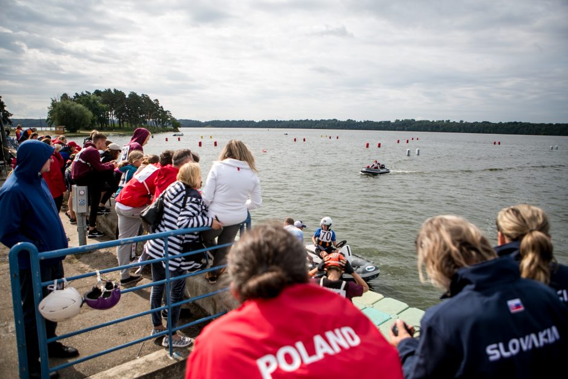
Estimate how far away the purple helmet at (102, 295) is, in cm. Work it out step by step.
Opposite edges: (84, 295), (121, 295)
Real size ≈ 32.9 cm
Size in the image = 121 − 84 = 37 px
Focal length ≈ 340 px
Distance = focal length × real size / size in the image = 340 × 32.9 / 37 = 302.3 cm
